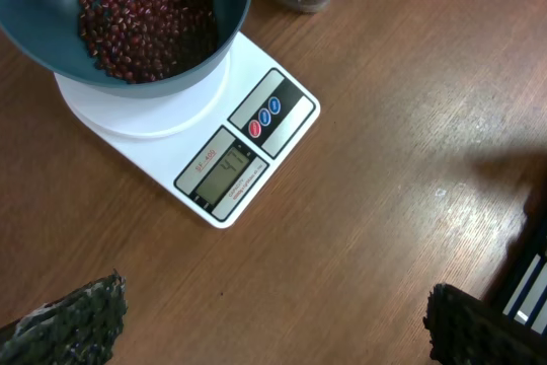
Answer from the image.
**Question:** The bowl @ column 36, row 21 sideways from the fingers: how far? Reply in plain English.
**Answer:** About 17.5 cm left, I think.

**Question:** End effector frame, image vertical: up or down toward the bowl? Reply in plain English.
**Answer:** Up, in the image.

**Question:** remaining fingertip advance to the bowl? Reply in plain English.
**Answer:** 18.9 cm in the pointing direction.

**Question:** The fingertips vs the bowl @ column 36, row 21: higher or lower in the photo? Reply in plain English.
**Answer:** In the photo, the fingertips appear lower than the bowl @ column 36, row 21.

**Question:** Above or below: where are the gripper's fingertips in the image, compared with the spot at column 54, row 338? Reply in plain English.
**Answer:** The gripper's fingertips appear above the spot at column 54, row 338 in the image.

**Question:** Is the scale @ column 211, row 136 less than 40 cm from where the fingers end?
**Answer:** yep

